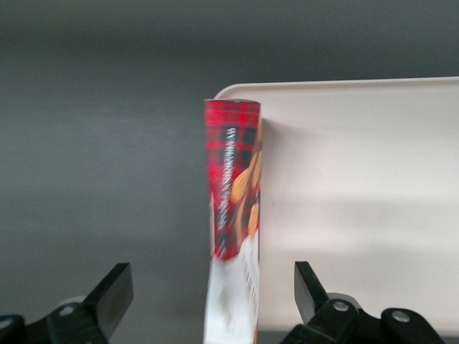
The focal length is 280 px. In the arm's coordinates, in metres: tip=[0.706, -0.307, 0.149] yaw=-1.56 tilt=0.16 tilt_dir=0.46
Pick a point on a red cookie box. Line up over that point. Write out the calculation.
Red cookie box: pixel (232, 214)
Going straight down, the gripper lands at: (219, 244)
Gap right in the image ~ 0.010 m
Gap up in the image ~ 0.022 m
Image right, in the arm's axes = (cos(yaw), sin(yaw)) = (cos(-1.56), sin(-1.56)) = (0.011, -1.000)
Image up, in the arm's axes = (-sin(yaw), cos(yaw)) = (1.000, 0.011)
Move = gap right * image right + gap up * image up = 0.010 * (0.011, -1.000) + 0.022 * (1.000, 0.011) = (0.022, -0.010) m
Target = tip + move = (0.706, -0.307) + (0.022, -0.010) = (0.728, -0.317) m
Distance to move = sqrt(0.022**2 + (-0.010)**2) = 0.024 m
Lined up before the move (within 0.02 m)? 0.024 >= 0.02, so no
